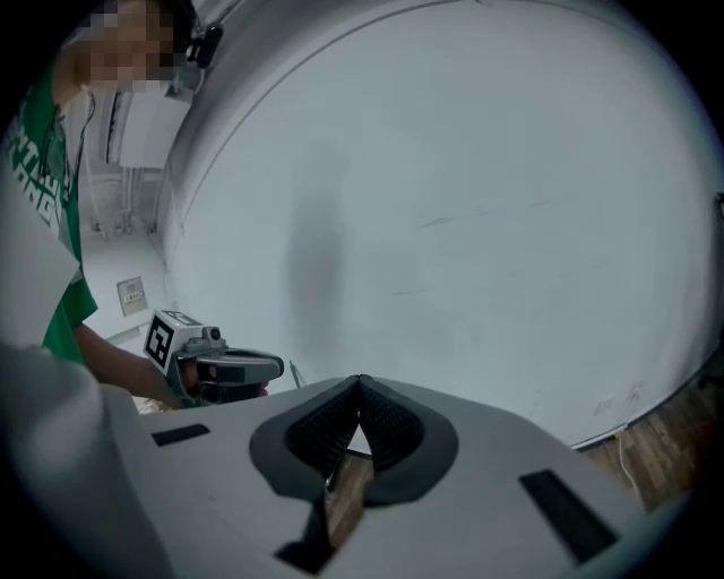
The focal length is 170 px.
Which is the closer of the two, the spot at pixel x=420, y=259 or the spot at pixel x=361, y=303? -> the spot at pixel x=420, y=259
closest to cam between the spot at pixel x=351, y=217 and the spot at pixel x=256, y=213? -> the spot at pixel x=351, y=217
Is it the spot at pixel x=287, y=207 or the spot at pixel x=267, y=369 that's closer to the camera? -> the spot at pixel x=267, y=369
